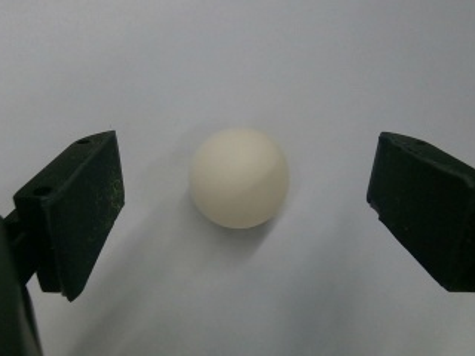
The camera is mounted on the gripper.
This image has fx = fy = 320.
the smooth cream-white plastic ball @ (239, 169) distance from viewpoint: 11.2 cm
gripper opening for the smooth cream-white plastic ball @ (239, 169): 3.7 cm
